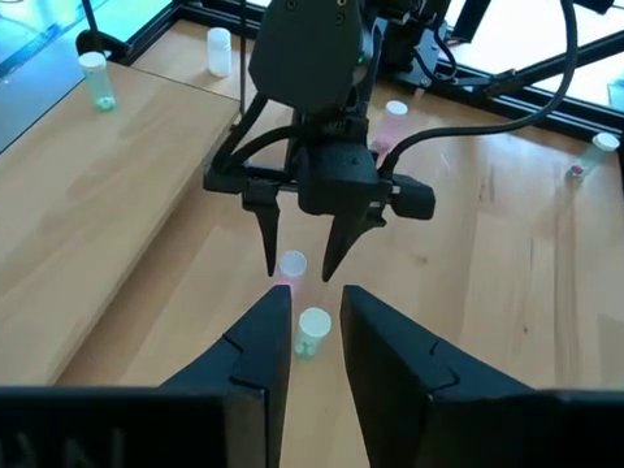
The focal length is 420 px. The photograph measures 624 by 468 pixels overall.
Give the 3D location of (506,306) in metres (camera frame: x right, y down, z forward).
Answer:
(0.207, 0.077, 0.467)

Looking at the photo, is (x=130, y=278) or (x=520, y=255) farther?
(x=520, y=255)

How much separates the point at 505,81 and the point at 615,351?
0.388m

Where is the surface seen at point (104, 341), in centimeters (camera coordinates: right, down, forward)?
(-19.3, 10.0, 37.4)

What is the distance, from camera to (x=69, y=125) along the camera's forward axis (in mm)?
455

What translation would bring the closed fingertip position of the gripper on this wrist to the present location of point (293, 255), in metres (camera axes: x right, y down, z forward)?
(-0.019, 0.000, 0.276)

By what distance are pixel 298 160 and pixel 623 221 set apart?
19.21 inches

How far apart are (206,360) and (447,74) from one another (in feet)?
2.319

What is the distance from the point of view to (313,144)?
301 mm

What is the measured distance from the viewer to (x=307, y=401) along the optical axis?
1.229ft

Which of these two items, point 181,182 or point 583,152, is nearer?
point 181,182

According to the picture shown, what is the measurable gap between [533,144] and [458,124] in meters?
0.111

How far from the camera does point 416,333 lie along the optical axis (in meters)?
0.079

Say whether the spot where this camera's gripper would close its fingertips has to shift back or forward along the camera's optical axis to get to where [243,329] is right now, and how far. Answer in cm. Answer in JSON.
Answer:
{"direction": "back", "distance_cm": 3.1}

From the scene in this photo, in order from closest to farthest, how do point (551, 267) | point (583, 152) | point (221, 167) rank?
1. point (221, 167)
2. point (551, 267)
3. point (583, 152)

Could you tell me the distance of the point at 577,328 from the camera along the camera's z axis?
465mm

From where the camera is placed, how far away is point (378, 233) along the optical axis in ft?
1.628

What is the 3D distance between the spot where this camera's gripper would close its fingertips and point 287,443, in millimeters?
289

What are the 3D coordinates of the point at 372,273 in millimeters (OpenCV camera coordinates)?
(64, 43, 464)

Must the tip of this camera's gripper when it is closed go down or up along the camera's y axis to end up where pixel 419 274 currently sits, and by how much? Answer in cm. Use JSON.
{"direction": "down", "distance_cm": 2.5}

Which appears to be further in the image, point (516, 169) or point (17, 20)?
point (17, 20)

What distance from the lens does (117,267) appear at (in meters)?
0.369

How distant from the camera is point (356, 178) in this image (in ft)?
0.916

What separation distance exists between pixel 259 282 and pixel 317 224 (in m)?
0.103

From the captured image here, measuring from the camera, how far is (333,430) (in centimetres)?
36.4

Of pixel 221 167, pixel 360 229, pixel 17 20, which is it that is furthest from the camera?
pixel 17 20

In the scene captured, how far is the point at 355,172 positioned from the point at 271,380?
231mm
